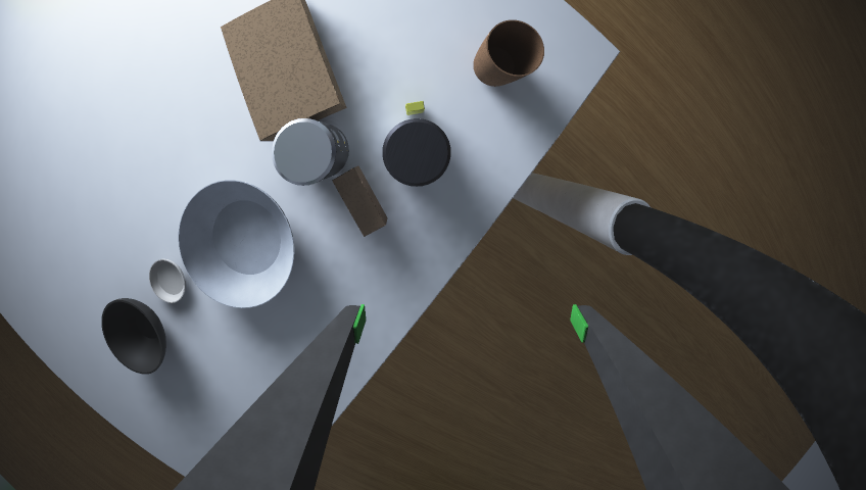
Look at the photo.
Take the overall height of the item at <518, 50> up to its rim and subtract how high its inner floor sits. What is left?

~105mm

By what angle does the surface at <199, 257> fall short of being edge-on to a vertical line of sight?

~37°

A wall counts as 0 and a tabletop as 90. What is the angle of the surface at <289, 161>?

~90°

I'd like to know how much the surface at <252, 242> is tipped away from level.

~0°

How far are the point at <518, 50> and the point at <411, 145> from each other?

~205mm

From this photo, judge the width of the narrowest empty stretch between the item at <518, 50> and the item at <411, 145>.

~92mm

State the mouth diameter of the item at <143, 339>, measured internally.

~129mm

